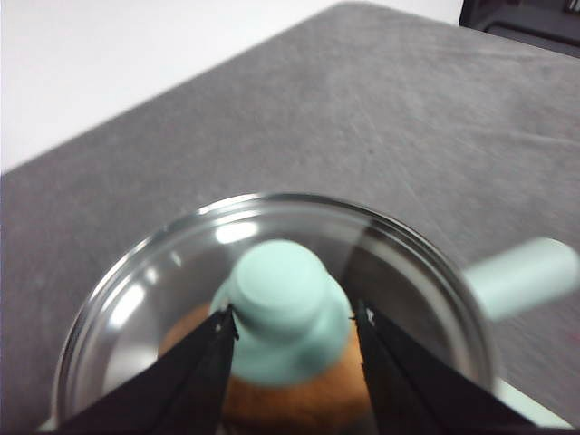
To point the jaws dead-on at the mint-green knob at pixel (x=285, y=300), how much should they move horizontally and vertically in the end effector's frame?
Left by 4 mm and up by 5 mm.
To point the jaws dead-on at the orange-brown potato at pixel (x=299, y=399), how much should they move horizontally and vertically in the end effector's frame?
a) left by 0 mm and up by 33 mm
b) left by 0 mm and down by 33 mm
b
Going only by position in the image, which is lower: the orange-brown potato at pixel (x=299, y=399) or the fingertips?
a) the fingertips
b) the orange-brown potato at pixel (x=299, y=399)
b
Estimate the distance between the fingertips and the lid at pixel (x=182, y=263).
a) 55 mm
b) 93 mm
b
